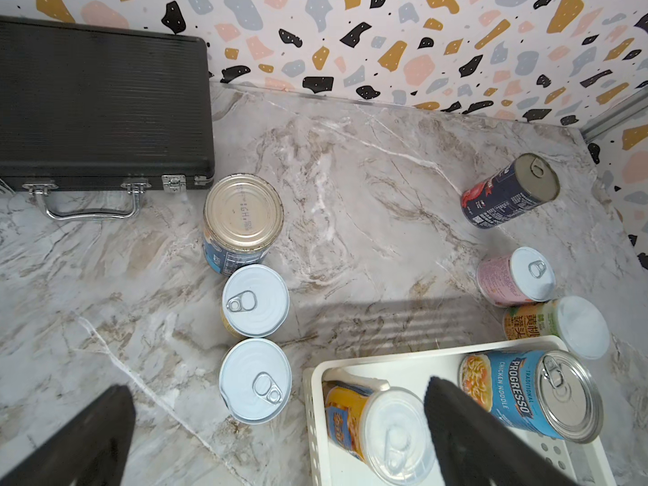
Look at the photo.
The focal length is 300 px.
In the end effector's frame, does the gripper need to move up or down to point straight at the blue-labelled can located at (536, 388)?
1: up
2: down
2
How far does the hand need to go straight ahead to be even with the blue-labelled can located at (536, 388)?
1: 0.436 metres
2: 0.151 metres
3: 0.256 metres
2
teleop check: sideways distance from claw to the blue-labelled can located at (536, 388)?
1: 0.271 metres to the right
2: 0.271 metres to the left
1
